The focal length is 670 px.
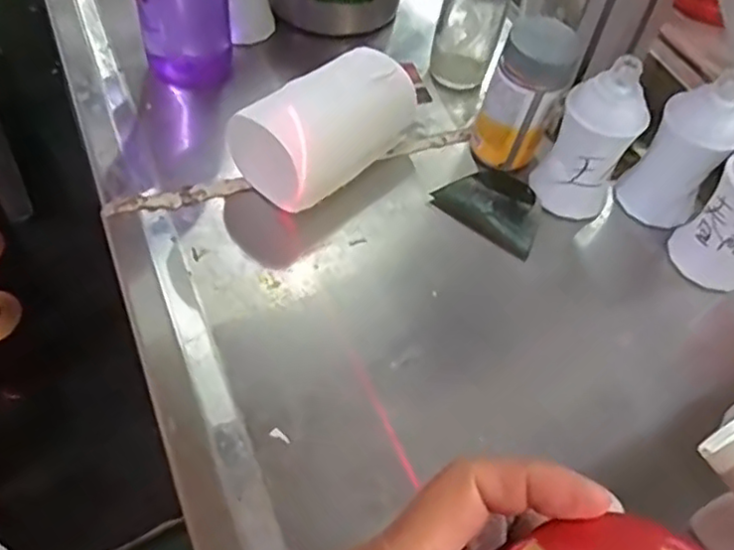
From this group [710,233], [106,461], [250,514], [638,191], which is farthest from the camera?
[106,461]

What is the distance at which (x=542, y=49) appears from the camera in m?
0.477

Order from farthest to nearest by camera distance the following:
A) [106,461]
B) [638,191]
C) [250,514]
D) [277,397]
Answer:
[106,461]
[638,191]
[277,397]
[250,514]

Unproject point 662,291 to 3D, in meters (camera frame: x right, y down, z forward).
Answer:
(0.224, 0.012, 0.518)

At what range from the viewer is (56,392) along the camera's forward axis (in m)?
0.889

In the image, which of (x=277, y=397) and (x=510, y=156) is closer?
(x=277, y=397)

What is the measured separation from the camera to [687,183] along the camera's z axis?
49.9 centimetres

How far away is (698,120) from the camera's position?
46.9cm

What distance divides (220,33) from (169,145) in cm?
10.5

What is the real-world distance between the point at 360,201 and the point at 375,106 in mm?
73

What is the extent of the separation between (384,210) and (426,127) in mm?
110

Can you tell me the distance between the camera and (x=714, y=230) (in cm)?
46.9

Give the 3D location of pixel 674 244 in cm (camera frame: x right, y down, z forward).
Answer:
(22.5, -2.2, 50.0)

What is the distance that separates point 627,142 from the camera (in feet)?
1.550

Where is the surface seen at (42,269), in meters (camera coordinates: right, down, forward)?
(-0.474, -0.008, 0.972)

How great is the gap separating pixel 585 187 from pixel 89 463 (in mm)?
743

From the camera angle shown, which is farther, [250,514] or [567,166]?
[567,166]

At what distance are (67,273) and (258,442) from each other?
71.0cm

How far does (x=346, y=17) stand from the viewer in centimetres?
62.5

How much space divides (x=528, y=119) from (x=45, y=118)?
1.076 meters

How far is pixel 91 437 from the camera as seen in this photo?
905 mm

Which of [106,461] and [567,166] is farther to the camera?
[106,461]

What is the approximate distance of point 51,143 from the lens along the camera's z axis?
1.289 metres
